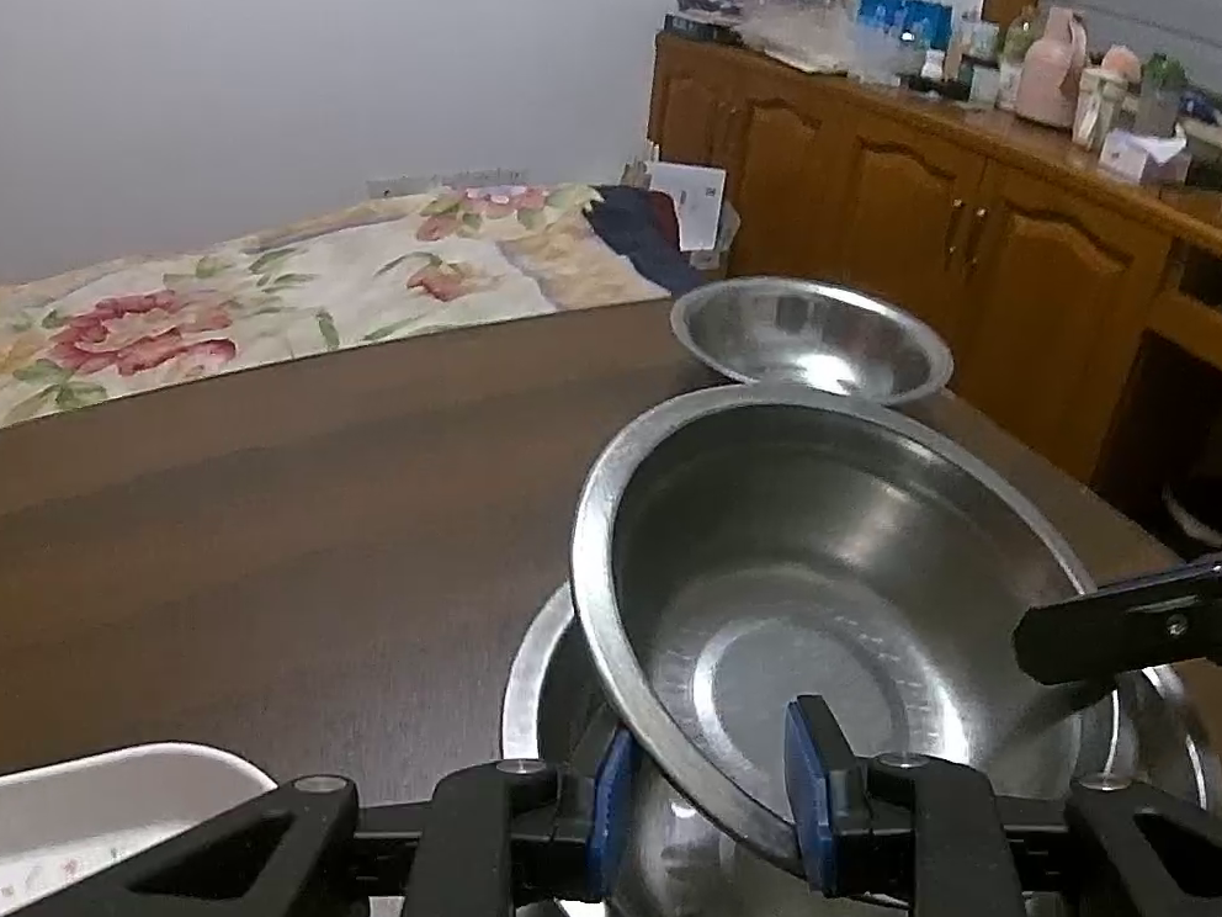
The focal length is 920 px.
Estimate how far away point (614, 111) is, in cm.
229.0
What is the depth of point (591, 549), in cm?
17.4
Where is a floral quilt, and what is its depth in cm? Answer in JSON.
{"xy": [333, 302], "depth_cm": 111.8}
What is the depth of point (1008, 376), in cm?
153.2
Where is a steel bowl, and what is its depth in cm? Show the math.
Location: (758, 330)
Edges: (671, 315), (951, 358)
Apparent size = √((951 - 671)² + (358 - 315)²) = 283 px
Real size ≈ 13.7 cm
Depth = focal length · real size / apparent size = 920 · 13.7 / 283 = 44.5 cm
